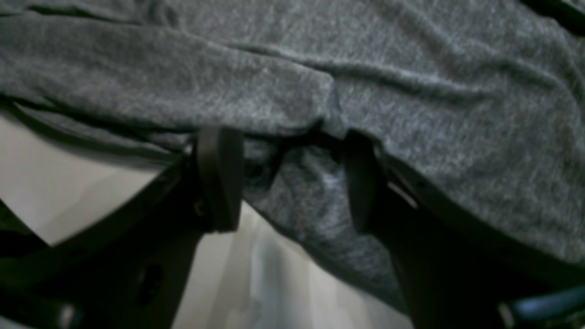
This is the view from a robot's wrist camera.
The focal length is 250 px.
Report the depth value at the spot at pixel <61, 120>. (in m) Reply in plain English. The spot at pixel <61, 120> appears at a camera distance of 0.153 m.
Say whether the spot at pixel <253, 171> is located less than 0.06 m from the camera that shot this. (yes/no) no
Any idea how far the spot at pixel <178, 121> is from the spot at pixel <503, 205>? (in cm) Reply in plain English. As the crow flies, the spot at pixel <178, 121> to the spot at pixel <503, 205> is 18.1 cm.
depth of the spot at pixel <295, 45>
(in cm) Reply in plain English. The spot at pixel <295, 45> lies at roughly 16.4 cm from the camera.
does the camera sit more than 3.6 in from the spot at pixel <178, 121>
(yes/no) yes
